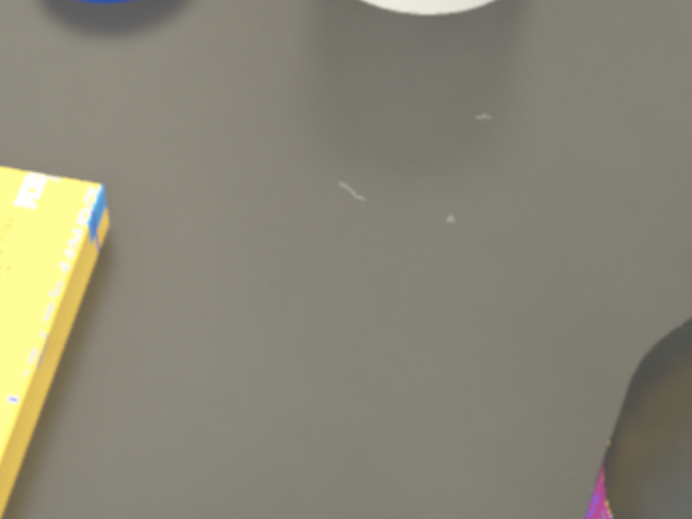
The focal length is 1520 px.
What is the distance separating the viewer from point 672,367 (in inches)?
11.44

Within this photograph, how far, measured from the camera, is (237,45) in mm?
551

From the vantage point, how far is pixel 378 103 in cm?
53.6

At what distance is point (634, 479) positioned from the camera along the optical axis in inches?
11.72
